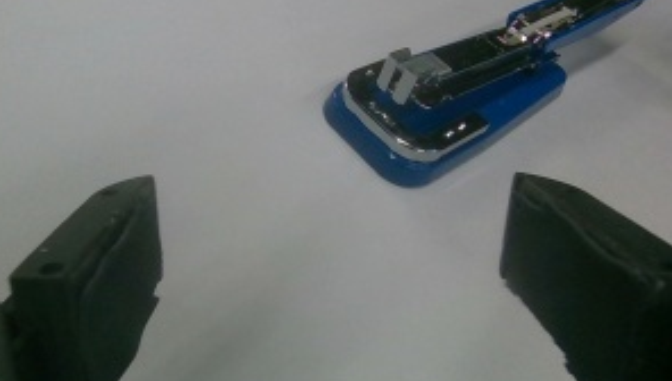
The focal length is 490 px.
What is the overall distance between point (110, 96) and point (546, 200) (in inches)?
6.65

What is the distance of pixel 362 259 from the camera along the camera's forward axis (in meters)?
0.18

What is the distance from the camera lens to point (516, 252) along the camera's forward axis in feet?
0.31

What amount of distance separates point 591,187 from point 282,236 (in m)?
0.15

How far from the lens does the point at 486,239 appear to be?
19.7 cm

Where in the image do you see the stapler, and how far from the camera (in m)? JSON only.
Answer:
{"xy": [471, 87], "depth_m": 0.214}

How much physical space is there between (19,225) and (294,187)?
0.310ft

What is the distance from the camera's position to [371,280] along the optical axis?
0.17m

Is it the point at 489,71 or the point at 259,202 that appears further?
the point at 489,71

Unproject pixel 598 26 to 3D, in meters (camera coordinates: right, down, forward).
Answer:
(0.142, -0.090, 0.281)

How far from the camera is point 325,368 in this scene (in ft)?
0.49

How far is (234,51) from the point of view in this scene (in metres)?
0.23

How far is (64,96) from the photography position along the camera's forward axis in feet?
0.61

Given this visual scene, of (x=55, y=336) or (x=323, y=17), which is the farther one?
(x=323, y=17)

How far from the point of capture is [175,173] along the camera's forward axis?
176mm

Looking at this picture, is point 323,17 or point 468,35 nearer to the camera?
point 323,17

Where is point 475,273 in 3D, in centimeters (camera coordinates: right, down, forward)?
(5.0, 3.0, 18.5)

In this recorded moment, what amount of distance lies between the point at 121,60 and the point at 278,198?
0.317ft
